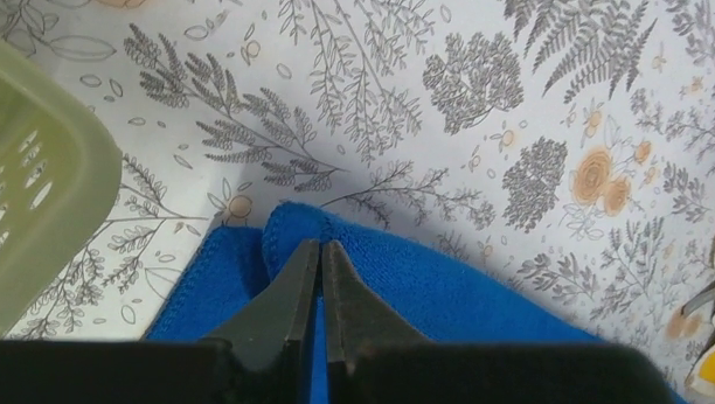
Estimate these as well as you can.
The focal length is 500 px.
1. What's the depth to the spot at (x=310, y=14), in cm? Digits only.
20.7
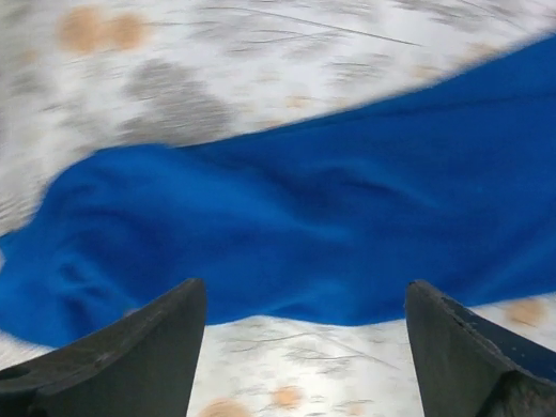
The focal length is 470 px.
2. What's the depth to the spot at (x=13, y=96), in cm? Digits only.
39.5
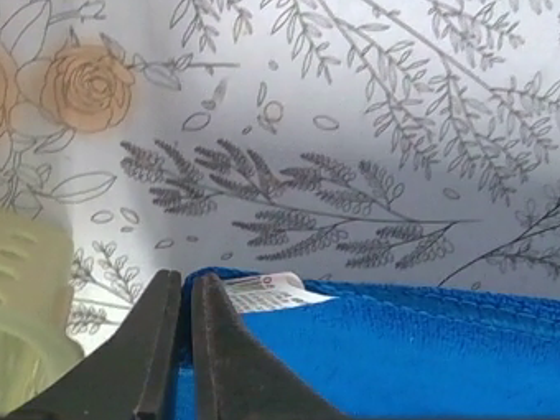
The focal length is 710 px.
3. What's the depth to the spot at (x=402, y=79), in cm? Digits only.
21.9
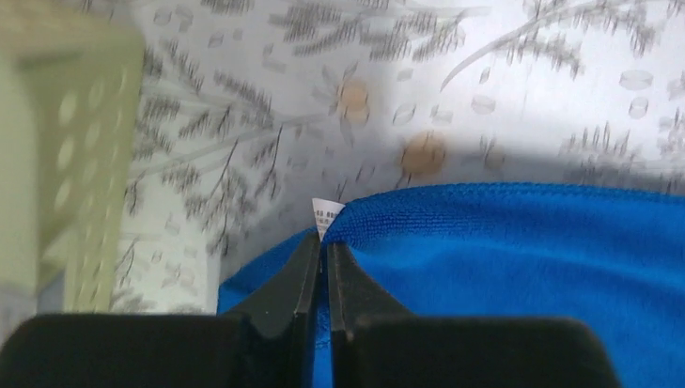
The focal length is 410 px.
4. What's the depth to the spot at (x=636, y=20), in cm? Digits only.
14.4
